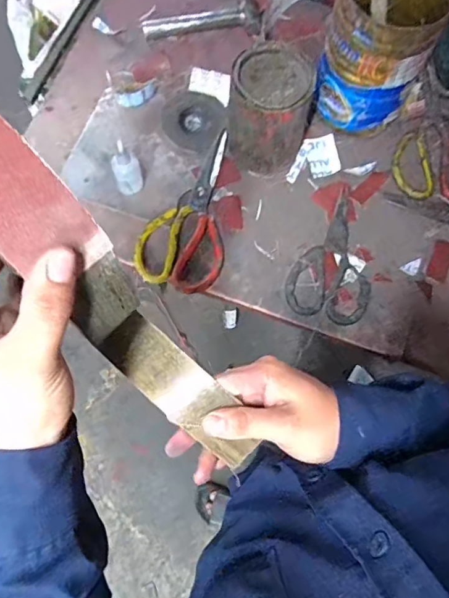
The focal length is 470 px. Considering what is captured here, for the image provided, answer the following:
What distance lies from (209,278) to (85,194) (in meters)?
0.20

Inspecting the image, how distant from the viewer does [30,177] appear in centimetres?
21.4

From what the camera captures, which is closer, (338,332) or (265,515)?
(265,515)

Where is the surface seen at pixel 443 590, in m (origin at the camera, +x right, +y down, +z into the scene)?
(0.102, 0.135, 0.211)

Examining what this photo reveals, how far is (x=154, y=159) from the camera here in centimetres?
64.6

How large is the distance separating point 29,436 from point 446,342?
510mm

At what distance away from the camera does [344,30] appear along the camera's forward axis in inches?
21.50

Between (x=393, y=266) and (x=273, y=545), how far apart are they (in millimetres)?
395

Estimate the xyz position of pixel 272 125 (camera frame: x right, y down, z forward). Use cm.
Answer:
(5.4, -19.5, 55.3)

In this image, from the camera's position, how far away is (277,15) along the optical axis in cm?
74.5

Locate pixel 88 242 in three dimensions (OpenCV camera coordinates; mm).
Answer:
(-66, -27, 231)

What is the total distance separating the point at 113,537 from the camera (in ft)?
4.36

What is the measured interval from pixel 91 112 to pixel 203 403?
1.635 feet

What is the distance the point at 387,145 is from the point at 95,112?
404 mm

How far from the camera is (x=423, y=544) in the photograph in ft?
0.82

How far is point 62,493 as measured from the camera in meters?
0.25

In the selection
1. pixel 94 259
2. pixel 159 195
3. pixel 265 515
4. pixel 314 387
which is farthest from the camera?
pixel 159 195

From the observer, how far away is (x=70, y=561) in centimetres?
25.6

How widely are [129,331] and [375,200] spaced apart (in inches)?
16.57

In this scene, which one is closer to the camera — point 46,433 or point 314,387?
point 46,433

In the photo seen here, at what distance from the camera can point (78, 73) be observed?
708 mm

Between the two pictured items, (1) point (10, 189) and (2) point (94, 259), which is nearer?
(1) point (10, 189)

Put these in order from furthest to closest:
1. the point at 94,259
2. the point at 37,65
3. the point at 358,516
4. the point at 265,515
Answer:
the point at 37,65 → the point at 265,515 → the point at 358,516 → the point at 94,259
